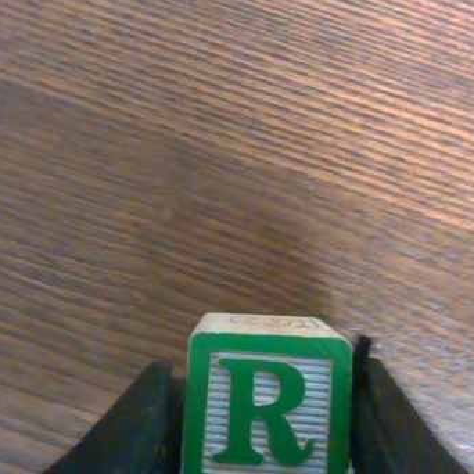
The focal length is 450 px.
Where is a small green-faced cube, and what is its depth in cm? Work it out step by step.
Pixel: (270, 362)
Edge pixels: (187, 392), (350, 399)
Apparent size = √((350 − 187)² + (399 − 392)²) = 163 px
Physical size ≈ 2.8 cm
Depth = focal length × physical size / apparent size = 450 × 2.8 / 163 = 7.7 cm
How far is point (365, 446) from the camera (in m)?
0.071
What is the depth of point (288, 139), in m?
0.120
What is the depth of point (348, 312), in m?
0.115
